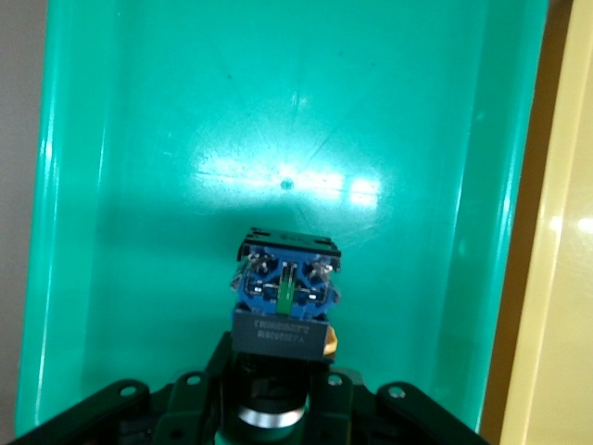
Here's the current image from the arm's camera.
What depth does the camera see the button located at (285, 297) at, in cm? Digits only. 11.6
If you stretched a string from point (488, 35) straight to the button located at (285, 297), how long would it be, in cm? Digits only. 20.1
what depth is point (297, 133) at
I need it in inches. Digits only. 8.2
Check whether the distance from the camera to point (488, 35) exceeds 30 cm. no
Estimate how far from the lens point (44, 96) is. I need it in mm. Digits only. 174
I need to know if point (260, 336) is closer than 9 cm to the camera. no
